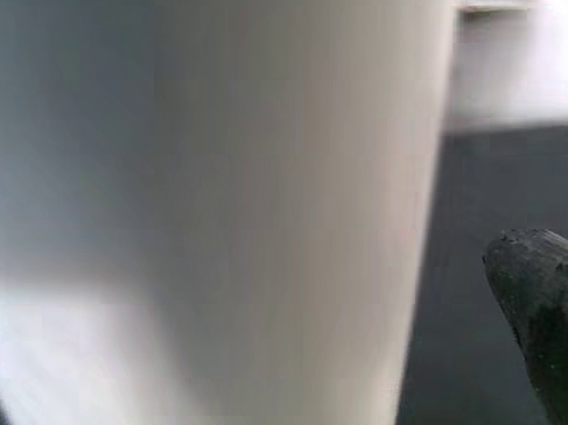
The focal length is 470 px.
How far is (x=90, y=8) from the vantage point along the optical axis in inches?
1.59

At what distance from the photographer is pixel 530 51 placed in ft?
2.414

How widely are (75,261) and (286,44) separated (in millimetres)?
30

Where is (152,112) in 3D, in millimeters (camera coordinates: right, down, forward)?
(-12, -9, 43)

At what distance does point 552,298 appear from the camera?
0.068 m

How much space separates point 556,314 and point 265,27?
0.057 m

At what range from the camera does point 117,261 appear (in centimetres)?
4.8

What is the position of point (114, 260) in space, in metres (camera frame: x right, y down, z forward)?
(-0.017, 0.005, 0.048)

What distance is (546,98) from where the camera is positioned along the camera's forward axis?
0.734 m

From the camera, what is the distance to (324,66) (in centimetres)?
3.9

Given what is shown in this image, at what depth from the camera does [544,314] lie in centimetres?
6.9

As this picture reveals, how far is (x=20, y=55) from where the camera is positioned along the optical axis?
4.2 centimetres

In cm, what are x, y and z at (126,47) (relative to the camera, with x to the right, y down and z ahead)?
(-1.4, -1.4, 4.1)

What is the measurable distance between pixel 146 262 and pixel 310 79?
0.024 metres

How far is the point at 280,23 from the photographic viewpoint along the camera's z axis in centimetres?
4.3
